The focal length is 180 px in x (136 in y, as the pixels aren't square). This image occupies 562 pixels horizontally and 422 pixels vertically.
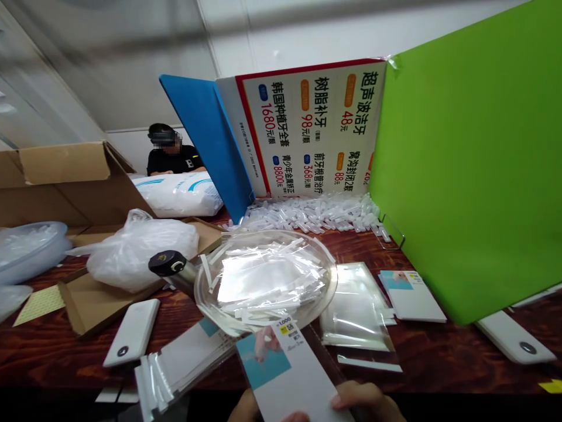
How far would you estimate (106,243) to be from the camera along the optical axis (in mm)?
546

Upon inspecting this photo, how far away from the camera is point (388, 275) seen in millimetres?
470

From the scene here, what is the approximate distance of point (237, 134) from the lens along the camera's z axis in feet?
2.19

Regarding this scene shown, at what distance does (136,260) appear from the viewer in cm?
50.2

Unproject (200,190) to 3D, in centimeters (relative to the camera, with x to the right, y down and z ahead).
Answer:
(-33.2, -11.3, 76.6)

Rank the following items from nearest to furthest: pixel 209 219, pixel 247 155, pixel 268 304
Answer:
pixel 268 304, pixel 247 155, pixel 209 219

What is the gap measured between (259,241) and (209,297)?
0.25m

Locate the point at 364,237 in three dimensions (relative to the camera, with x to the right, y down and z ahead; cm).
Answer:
(28.9, 12.0, 64.1)

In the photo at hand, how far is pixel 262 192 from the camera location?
0.90 meters

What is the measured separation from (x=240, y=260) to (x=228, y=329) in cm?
22.1

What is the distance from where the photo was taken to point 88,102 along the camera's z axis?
54.97 inches

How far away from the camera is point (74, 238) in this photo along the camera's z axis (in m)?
0.79

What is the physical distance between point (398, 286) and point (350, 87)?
2.326 feet

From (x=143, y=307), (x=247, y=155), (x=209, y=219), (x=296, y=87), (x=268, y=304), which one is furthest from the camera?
(x=209, y=219)

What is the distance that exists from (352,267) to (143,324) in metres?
0.55

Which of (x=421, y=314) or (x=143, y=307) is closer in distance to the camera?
(x=421, y=314)

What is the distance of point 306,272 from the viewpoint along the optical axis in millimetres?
449

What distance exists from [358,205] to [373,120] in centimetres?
38.5

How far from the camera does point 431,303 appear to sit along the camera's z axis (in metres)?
0.41

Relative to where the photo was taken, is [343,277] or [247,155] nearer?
[343,277]

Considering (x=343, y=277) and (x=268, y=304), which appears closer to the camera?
(x=268, y=304)

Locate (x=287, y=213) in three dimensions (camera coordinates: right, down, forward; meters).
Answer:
(0.027, 0.015, 0.751)

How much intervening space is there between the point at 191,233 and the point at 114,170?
44.1 centimetres
